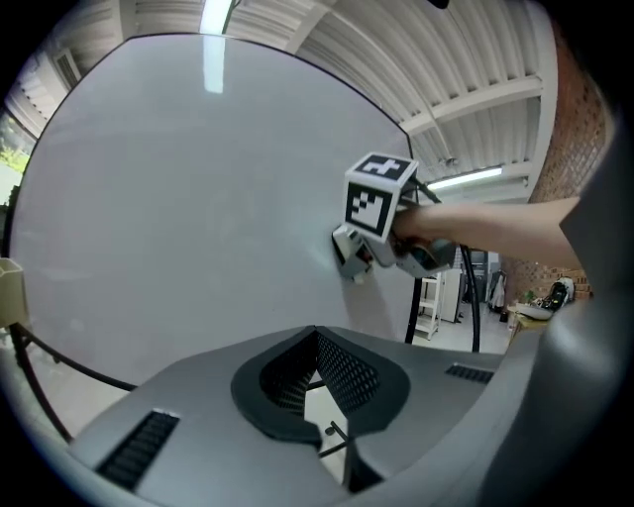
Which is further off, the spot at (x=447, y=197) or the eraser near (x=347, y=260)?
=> The spot at (x=447, y=197).
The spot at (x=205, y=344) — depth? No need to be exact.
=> 19 cm.
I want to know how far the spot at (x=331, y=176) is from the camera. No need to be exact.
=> 30 cm.
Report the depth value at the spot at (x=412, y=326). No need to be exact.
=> 44 cm.
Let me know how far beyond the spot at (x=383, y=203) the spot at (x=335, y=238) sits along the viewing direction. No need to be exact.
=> 15 cm.
